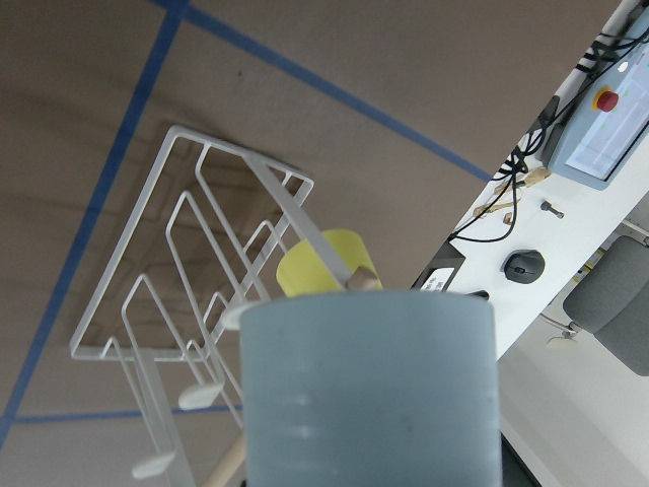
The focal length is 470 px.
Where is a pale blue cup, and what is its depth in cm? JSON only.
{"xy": [370, 388], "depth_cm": 10.1}
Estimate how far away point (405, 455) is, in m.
0.100
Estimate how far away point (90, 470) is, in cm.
53.0
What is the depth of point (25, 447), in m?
0.460
